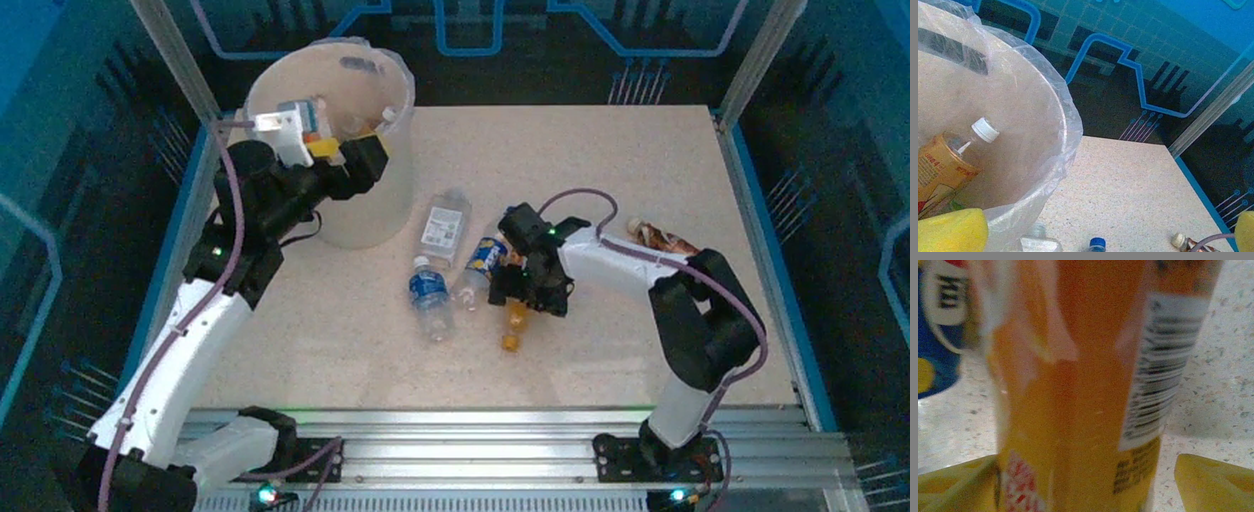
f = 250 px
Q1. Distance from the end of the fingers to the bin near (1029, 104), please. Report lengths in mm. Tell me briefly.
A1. Right now, the bin near (1029, 104) is 218 mm from the gripper tips.

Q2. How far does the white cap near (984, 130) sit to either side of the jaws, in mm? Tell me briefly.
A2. Laterally, the white cap near (984, 130) lies away from the gripper tips by 153 mm left.

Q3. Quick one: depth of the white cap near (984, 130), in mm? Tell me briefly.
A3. Seen from the camera, the white cap near (984, 130) lies at a depth of 304 mm.

